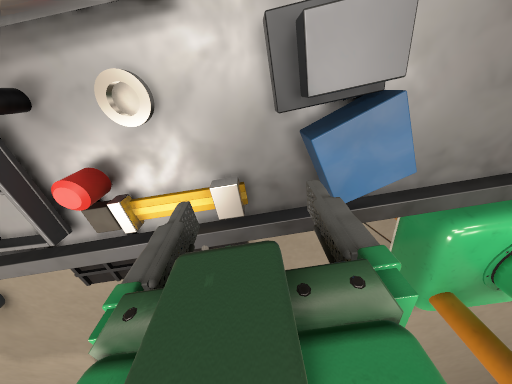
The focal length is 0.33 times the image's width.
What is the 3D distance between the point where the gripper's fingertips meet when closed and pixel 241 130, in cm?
12.8

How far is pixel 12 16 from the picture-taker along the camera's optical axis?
0.162 meters

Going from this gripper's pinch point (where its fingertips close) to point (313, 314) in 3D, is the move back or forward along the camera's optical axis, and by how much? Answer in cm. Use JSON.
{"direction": "back", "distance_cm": 10.2}

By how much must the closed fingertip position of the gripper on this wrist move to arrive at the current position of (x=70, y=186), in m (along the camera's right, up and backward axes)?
(-0.219, 0.018, -0.068)

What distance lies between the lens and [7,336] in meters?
2.002

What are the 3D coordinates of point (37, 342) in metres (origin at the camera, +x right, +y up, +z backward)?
(-2.434, -1.676, -2.085)

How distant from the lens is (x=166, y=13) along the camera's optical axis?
188mm

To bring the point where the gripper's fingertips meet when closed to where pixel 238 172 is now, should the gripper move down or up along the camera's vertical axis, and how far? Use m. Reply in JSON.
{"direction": "up", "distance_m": 0.040}

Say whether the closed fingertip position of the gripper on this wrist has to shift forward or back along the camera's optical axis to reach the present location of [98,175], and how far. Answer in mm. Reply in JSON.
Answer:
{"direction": "forward", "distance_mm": 100}

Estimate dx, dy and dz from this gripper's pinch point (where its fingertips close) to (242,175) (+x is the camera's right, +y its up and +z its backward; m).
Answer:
(-0.015, 0.035, -0.120)

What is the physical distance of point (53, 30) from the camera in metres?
0.191

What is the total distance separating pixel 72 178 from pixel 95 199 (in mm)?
35

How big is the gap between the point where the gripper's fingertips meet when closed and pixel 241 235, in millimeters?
150

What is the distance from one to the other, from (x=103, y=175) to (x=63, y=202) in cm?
5.4

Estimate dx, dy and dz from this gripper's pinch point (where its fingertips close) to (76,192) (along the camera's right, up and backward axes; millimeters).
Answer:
(-214, 10, -70)

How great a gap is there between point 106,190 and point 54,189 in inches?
2.02

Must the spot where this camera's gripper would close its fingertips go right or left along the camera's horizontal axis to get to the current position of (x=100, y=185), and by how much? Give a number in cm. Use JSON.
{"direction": "left", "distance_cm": 20.7}

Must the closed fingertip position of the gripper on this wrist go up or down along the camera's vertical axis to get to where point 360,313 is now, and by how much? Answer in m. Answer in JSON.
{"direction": "down", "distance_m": 0.024}

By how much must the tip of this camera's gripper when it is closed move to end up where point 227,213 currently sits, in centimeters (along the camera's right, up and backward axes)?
(-3.7, -2.1, -12.0)

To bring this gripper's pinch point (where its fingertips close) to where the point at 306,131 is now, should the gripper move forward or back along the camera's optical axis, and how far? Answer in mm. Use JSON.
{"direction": "forward", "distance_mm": 72}
